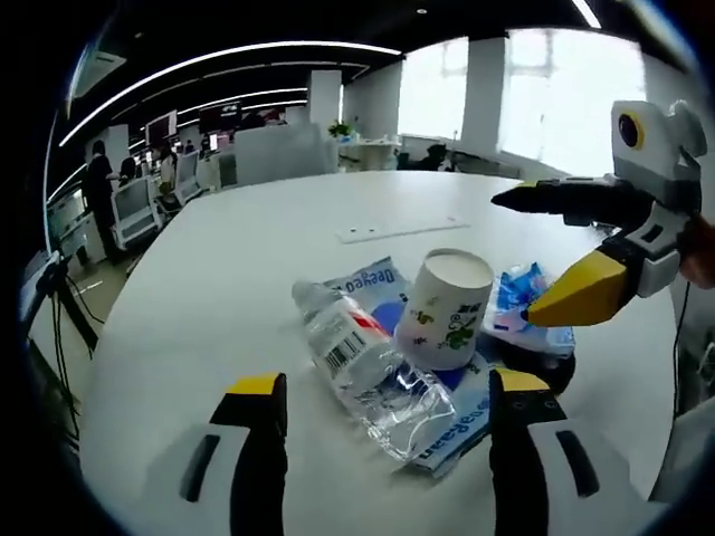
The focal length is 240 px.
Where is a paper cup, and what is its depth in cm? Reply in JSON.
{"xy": [442, 315], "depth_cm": 15.3}
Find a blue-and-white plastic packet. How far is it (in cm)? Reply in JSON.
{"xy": [520, 285], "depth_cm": 26.2}
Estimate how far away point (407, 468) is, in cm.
12.1
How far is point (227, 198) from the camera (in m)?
0.619
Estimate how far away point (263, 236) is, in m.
0.388
